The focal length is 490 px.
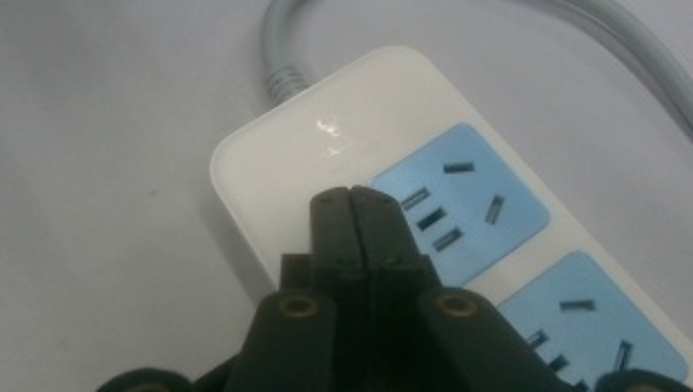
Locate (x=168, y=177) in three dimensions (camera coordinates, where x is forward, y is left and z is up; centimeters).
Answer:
(15.6, 5.9, 0.6)

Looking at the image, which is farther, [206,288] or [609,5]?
[609,5]

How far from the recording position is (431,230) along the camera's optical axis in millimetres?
121

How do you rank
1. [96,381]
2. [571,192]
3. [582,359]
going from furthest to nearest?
[571,192], [96,381], [582,359]

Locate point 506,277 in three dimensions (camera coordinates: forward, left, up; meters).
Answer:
(0.117, -0.037, -0.019)

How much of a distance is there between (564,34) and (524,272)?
0.105 m

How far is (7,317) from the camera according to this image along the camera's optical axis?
5.45 inches

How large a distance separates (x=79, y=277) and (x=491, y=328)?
12.8cm

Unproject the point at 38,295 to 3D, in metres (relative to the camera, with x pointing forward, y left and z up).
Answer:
(0.141, 0.095, -0.031)

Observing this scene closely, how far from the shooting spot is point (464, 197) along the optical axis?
0.407 ft

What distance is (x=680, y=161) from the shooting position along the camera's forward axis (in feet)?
0.535

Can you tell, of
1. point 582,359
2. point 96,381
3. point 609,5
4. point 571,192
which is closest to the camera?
point 582,359

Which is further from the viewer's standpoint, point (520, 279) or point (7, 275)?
point (7, 275)

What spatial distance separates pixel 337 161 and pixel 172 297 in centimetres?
6.6

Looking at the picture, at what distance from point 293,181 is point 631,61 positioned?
13.1cm

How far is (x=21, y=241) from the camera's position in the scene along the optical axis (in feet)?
0.482

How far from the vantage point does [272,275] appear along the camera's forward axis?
0.115 m

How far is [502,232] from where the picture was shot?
12.1 centimetres

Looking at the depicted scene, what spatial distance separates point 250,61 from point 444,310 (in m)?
0.131

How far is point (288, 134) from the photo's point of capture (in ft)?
0.428

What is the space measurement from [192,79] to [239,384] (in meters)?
0.139

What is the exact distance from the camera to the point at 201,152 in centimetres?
16.0

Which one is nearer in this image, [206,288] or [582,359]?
[582,359]
